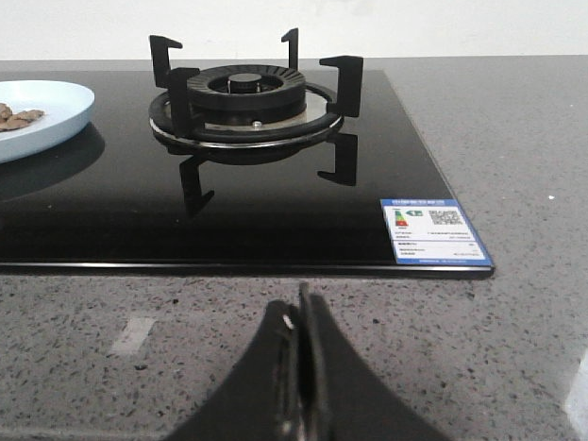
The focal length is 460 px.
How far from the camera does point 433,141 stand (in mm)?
388

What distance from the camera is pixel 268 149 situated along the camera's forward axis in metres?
0.36

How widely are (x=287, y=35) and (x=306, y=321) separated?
43.1cm

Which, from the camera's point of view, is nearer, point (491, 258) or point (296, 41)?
point (491, 258)

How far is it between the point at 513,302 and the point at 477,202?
0.314 ft

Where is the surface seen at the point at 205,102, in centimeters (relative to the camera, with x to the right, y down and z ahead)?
(-7.4, -9.8, 38.3)

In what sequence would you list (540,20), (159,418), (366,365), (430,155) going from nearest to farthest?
(366,365)
(159,418)
(430,155)
(540,20)

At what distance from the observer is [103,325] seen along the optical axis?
0.676ft

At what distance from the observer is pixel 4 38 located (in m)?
0.67

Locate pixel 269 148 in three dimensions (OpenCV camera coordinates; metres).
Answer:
(-0.019, -0.056, 0.361)

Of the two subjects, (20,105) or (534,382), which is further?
(20,105)

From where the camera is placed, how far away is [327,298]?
8.66 inches

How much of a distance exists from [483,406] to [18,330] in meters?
0.19

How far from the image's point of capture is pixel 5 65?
65.6 cm

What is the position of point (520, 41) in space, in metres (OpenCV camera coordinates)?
(0.317, -0.252, 0.654)

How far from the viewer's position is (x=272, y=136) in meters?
0.36

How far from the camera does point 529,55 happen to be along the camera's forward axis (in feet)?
2.18

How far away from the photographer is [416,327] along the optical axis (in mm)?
204

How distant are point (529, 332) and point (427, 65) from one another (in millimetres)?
497

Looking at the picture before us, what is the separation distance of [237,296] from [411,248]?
0.09 meters

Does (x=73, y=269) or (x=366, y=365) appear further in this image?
(x=73, y=269)

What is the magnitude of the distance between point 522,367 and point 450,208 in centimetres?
11.3

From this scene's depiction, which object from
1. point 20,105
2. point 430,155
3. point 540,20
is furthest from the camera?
point 540,20
